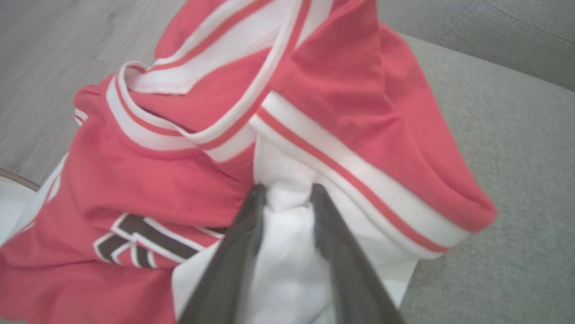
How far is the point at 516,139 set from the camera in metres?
0.123

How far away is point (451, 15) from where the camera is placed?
10.42 inches

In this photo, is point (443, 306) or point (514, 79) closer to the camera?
point (443, 306)

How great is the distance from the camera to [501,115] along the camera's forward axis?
0.129 meters

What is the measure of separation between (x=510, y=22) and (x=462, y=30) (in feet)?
0.161

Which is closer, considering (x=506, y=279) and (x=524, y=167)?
(x=506, y=279)

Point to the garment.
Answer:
[179, 180]

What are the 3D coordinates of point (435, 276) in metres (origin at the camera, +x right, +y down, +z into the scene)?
(0.066, 0.047, 0.096)

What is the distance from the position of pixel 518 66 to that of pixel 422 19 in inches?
5.29

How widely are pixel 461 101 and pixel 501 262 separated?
0.093 metres

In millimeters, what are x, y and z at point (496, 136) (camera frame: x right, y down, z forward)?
(122, -21, 123)

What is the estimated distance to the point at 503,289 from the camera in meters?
0.094

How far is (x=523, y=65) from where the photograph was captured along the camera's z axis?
0.259m

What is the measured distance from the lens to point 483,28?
0.825ft

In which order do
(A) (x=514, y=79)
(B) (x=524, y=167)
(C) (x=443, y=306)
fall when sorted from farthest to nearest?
(A) (x=514, y=79) > (B) (x=524, y=167) > (C) (x=443, y=306)

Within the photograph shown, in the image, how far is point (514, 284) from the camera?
0.310ft

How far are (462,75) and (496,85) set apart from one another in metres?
0.024

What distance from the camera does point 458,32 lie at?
266 millimetres
